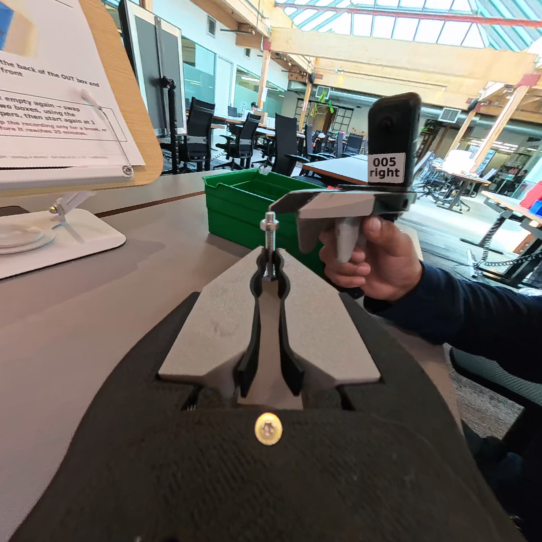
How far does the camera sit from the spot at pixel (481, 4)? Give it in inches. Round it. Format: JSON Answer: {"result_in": 167}
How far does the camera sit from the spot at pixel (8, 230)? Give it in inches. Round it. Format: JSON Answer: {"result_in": 12}
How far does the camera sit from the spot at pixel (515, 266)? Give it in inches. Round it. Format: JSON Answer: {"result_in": 95}
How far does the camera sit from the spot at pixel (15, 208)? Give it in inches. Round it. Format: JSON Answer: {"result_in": 15}
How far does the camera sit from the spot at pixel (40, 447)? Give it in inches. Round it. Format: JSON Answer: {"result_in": 6}
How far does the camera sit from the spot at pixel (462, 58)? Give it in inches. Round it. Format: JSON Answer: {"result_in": 194}
